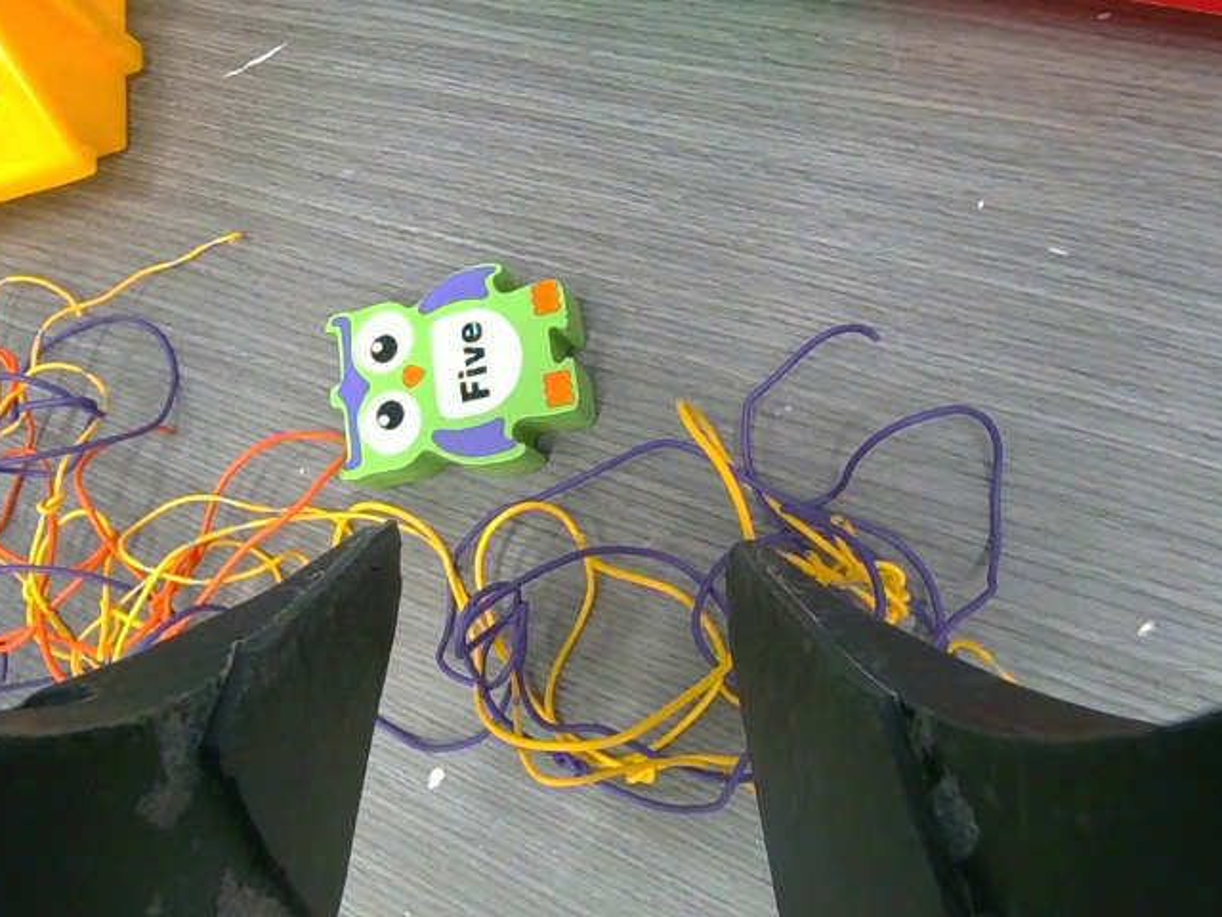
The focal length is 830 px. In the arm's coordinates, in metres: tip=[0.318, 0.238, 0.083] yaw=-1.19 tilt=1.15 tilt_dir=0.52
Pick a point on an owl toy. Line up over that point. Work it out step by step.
Owl toy: pixel (461, 373)
Going straight down, the gripper lands at: (622, 582)
Gap right in the picture ≈ -0.042 m
Gap up in the picture ≈ 0.054 m
Picture right, in the arm's axes = (cos(yaw), sin(yaw)) = (cos(-1.19), sin(-1.19)) = (0.372, -0.928)
Picture up, in the arm's axes = (-sin(yaw), cos(yaw)) = (0.928, 0.372)
Move = gap right × picture right + gap up × picture up = -0.042 × (0.372, -0.928) + 0.054 × (0.928, 0.372) = (0.034, 0.059) m
New position = tip + move = (0.318, 0.238) + (0.034, 0.059) = (0.352, 0.297) m
Length of the move = √(0.034² + 0.059²) = 0.068 m
Lined up before the move (within 0.02 m)? 0.068 ≥ 0.02, so no
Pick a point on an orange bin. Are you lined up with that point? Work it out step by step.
Orange bin: pixel (16, 113)
Going straight down, the gripper lands at: (622, 582)
Gap right in the picture ≈ -0.176 m
Gap up in the picture ≈ 0.138 m
Picture right, in the arm's axes = (cos(yaw), sin(yaw)) = (cos(-1.19), sin(-1.19)) = (0.372, -0.928)
Picture up, in the arm's axes = (-sin(yaw), cos(yaw)) = (0.928, 0.372)
Move = gap right × picture right + gap up × picture up = -0.176 × (0.372, -0.928) + 0.138 × (0.928, 0.372) = (0.063, 0.215) m
New position = tip + move = (0.318, 0.238) + (0.063, 0.215) = (0.381, 0.453) m
Length of the move = √(0.063² + 0.215²) = 0.224 m
Lined up (within 0.02 m)? 0.224 ≥ 0.02, so no
